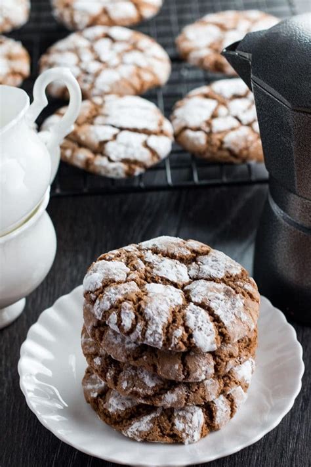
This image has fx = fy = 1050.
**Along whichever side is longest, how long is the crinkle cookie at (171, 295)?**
7.2 centimetres.

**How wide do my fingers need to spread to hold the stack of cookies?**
7.1 centimetres.

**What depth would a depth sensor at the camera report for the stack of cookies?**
41.4 centimetres.

